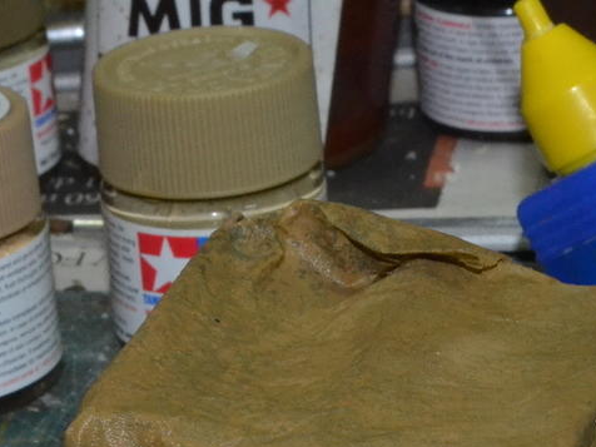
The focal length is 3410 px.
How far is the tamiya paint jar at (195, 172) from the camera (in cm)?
52.2
